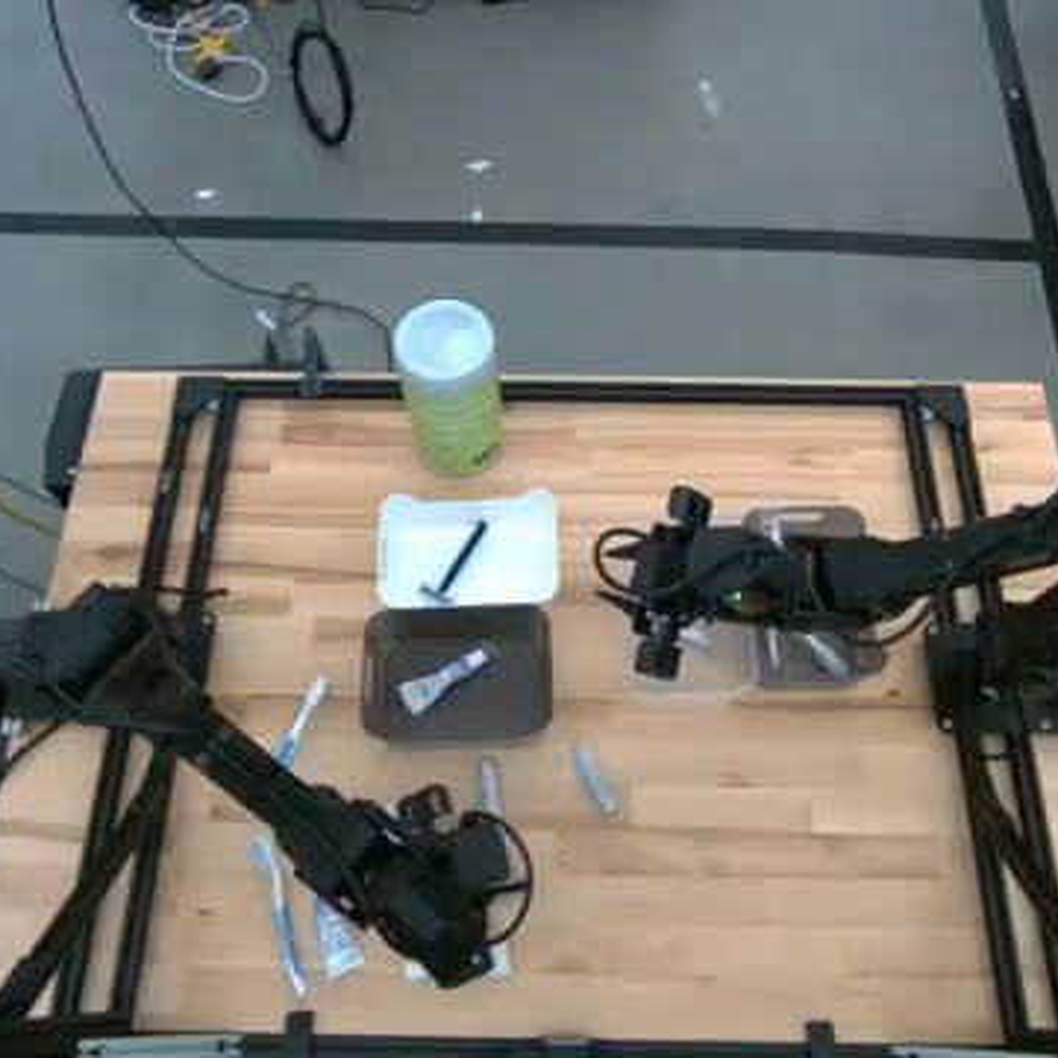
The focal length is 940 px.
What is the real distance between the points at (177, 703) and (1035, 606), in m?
0.742
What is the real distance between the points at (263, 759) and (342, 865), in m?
0.111
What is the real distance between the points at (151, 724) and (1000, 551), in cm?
63.1
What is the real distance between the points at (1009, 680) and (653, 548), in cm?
38.4
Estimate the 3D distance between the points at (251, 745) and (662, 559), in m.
0.371
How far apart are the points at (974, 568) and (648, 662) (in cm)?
29.2
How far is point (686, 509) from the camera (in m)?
0.885
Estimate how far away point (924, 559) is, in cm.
74.9
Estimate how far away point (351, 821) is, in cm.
73.3
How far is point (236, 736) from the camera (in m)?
0.679
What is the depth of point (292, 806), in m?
0.710
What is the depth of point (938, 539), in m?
0.747
